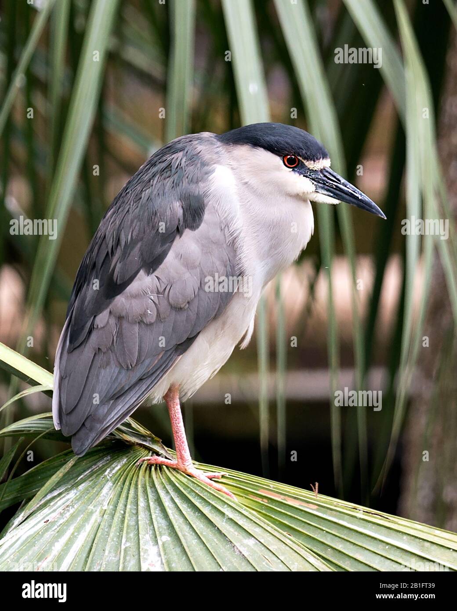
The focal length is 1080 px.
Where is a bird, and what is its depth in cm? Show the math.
Location: (187, 275)
Endpoints: (70, 434), (294, 126)
Size in pixels = sqrt((294 - 70)^2 + (434 - 126)^2) = 381 px
Physical size: about 42.0 cm
Depth = focal length * physical size / size in pixels = 1080 * 42.0 / 381 = 119.1 cm
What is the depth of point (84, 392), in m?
1.124
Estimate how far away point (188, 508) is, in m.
0.969
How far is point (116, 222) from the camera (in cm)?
120.0
